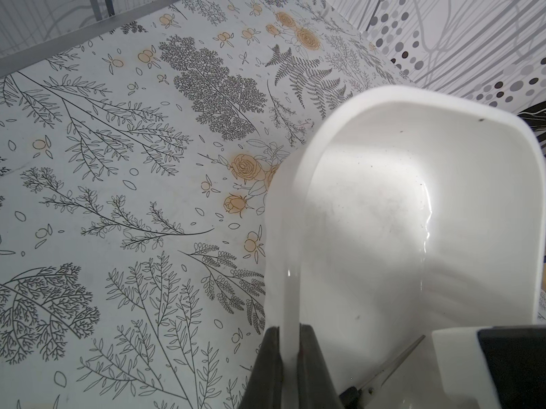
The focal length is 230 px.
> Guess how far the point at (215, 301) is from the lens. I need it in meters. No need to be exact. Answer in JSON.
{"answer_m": 0.17}
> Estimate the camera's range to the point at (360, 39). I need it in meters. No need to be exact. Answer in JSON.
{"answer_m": 0.38}
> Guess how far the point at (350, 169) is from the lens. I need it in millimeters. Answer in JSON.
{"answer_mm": 144}
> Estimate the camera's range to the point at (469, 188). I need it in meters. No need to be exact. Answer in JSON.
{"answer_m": 0.14}
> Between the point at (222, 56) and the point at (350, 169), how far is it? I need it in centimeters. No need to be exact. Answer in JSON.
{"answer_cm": 21}
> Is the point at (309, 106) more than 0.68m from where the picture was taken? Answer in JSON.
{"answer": false}
